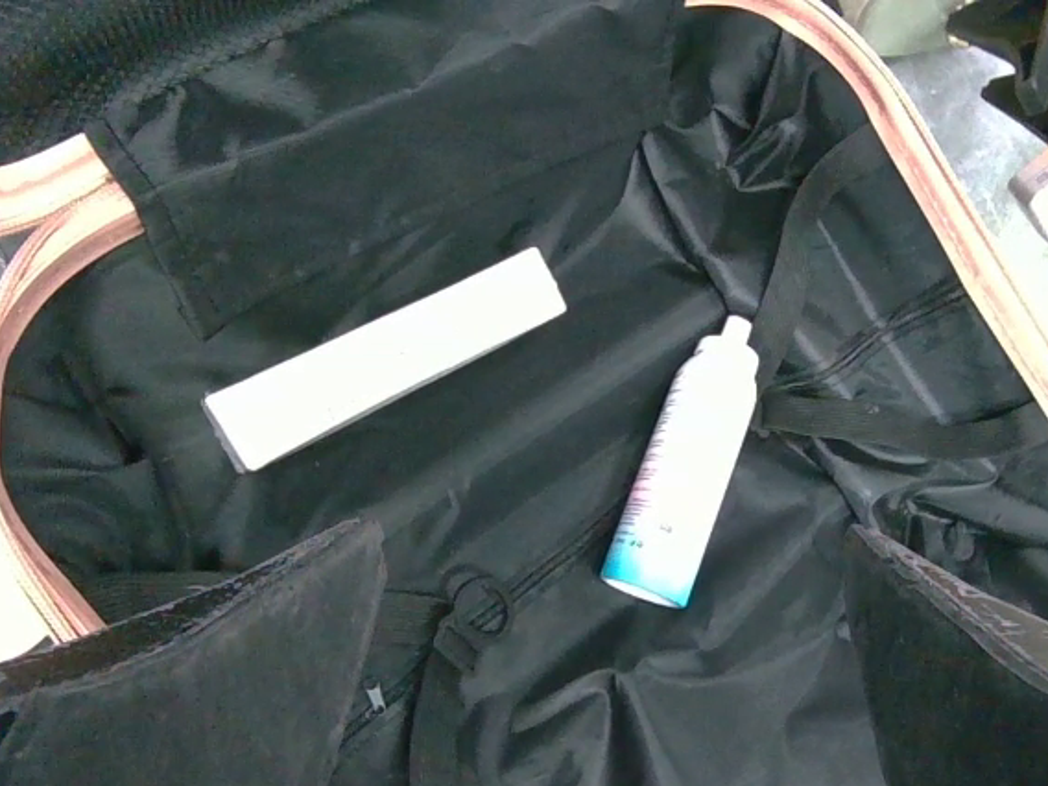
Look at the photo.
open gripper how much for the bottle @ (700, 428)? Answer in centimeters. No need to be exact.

~4 cm

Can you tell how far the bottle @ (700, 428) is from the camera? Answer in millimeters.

~403 mm

